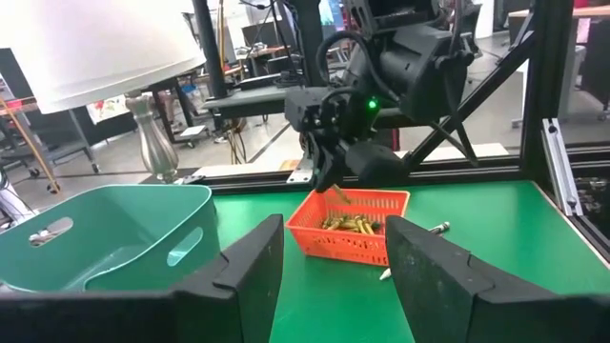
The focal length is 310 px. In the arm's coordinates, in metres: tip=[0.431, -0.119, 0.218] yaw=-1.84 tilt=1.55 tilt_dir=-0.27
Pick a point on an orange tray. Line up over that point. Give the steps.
Orange tray: at (353, 247)
Spot straight below the gripper: below the picture
Gap right in the picture ~ 0.024 m
Gap up in the picture ~ 0.239 m
Picture right, in the arm's axes = (cos(yaw), sin(yaw)) = (cos(-1.84), sin(-1.84)) = (-0.266, -0.964)
Picture up, in the arm's axes = (-sin(yaw), cos(yaw)) = (0.964, -0.266)
Move = gap right * picture right + gap up * picture up = 0.024 * (-0.266, -0.964) + 0.239 * (0.964, -0.266) = (0.224, -0.087) m
Goal = tip + move = (0.431, -0.119) + (0.224, -0.087) = (0.655, -0.206) m
Length of the move = sqrt(0.224**2 + (-0.087)**2) = 0.240 m
Lined up already (within 0.02 m)? 0.240 >= 0.02, so no
